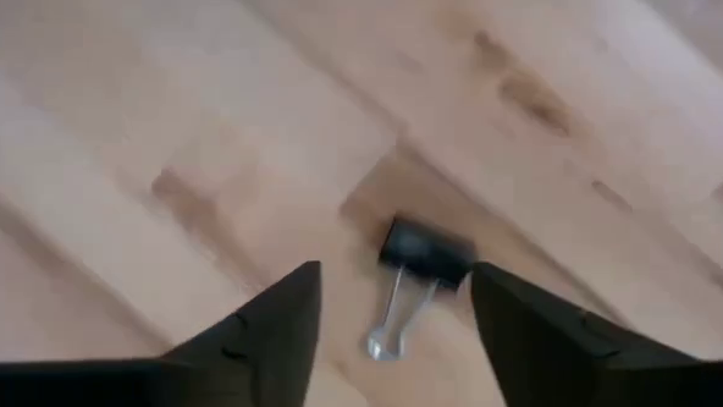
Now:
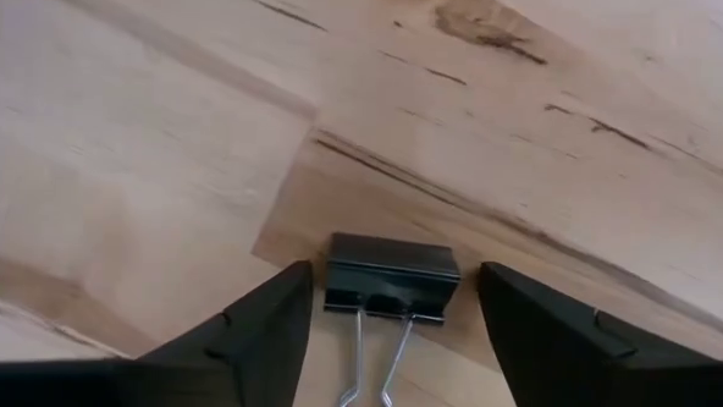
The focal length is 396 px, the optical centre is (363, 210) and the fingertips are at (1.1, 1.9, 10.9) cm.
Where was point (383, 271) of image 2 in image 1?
[422, 247]
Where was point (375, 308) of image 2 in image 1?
[411, 271]
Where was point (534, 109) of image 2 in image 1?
[554, 162]
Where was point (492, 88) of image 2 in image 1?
[530, 140]
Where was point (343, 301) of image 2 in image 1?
[391, 261]
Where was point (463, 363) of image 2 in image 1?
[463, 328]
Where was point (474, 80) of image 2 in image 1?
[519, 133]
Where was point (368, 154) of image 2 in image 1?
[434, 163]
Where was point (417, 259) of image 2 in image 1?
[447, 245]
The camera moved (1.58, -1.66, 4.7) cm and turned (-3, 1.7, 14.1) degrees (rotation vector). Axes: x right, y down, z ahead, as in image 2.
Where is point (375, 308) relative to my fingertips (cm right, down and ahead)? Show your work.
Match in image 1: (411, 271)
Lens distortion: small
With the camera's turn undone = (411, 271) rotated by (3, -1.7, -14.1) degrees = (410, 238)
Shift in y = 238 - 308 = -70 px
Pixels from centre = 238 - 210 = 28 px
Depth = (focal length * move down - pixels from centre * move ahead) / shift = (396 * (-1.66) - 28 * 4.7) / (-70) = (-657.36 - 131.6) / (-70) = -788.96 / (-70) = 11.3 cm
Right of the camera = (x - centre x) * depth / focal length = (375 - 363) * 11.3 / 396 = 0.3 cm
Down from the camera = (y - centre y) * depth / focal length = (308 - 210) * 11.3 / 396 = 2.8 cm
From the fingertips = (right, down, depth) - fingertips = (0.3, 2.8, 11.3) - (1.1, 1.9, 10.9) = (-0.8, 0.9, 0.4) cm
Between the fingers? maybe
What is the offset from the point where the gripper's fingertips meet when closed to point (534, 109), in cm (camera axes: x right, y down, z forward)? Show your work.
Match in image 1: (554, 162)
Lens distortion: small
With the camera's turn undone = (554, 162) rotated by (3, -1.7, -14.1) degrees = (522, 98)
Shift in x = 522 - 534 = -12 px
Pixels from centre = 522 - 363 = 159 px
Depth = (focal length * move right - pixels from centre * move ahead) / shift = (396 * 1.58 - 159 * 4.7) / (-12) = (625.68 - 747.3) / (-12) = -121.62 / (-12) = 10.1 cm
Right of the camera = (x - centre x) * depth / focal length = (534 - 363) * 10.1 / 396 = 4.4 cm
Down from the camera = (y - centre y) * depth / focal length = (109 - 210) * 10.1 / 396 = -2.6 cm
From the fingertips = (right, down, depth) - fingertips = (4.4, -2.6, 10.1) - (1.1, 1.9, 10.9) = (3.3, -4.5, -0.8) cm
Between the fingers? no
